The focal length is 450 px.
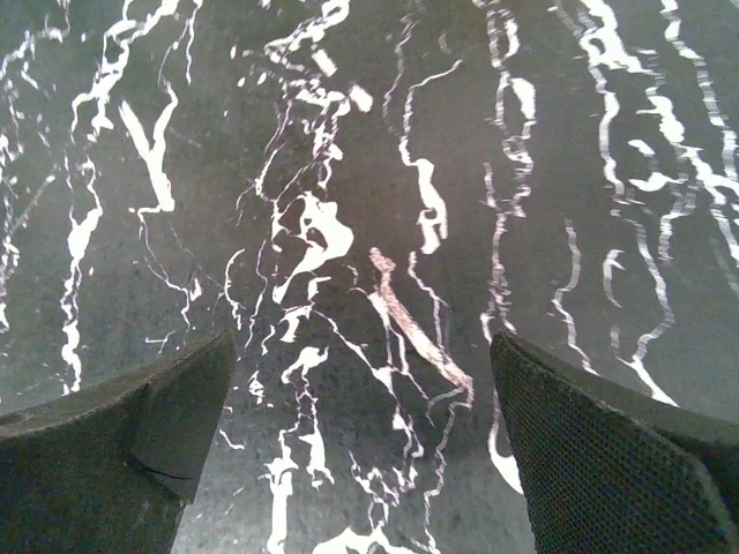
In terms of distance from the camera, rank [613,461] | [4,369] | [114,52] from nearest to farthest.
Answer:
[613,461]
[4,369]
[114,52]

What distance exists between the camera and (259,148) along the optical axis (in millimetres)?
241

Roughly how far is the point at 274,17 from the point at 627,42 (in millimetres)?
205

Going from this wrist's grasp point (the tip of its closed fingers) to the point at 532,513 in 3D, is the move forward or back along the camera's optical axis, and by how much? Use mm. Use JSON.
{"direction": "back", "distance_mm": 34}

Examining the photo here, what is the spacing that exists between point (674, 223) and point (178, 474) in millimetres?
229

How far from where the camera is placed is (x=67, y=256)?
0.226m

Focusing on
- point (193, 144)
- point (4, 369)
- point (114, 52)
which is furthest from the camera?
point (114, 52)

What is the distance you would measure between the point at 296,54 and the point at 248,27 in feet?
0.127

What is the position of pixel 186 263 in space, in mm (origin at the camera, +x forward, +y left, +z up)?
(220, 90, 9)

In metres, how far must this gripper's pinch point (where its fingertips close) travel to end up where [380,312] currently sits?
0.058

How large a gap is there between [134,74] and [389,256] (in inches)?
7.54

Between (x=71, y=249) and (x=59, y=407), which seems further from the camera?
(x=71, y=249)

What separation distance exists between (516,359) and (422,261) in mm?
93

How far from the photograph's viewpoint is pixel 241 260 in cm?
21.9

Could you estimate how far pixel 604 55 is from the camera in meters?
0.248

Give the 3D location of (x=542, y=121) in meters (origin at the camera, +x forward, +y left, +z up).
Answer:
(0.235, -0.090, 0.084)

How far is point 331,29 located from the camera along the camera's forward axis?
266 mm

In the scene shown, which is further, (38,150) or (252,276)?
(38,150)

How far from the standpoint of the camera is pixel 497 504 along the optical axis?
0.579 ft

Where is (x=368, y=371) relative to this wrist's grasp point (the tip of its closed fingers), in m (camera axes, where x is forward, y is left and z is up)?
(0.048, -0.002, -0.019)

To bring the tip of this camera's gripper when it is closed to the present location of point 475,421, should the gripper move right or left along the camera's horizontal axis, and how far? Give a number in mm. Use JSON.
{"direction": "right", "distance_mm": 46}

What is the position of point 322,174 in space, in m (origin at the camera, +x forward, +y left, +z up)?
(0.233, 0.024, 0.055)

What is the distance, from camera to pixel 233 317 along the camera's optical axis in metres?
0.210

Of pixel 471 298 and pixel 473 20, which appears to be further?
pixel 473 20

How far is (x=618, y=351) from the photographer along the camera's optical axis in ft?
0.635

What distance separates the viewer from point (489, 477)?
180mm

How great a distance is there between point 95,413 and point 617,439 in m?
0.090
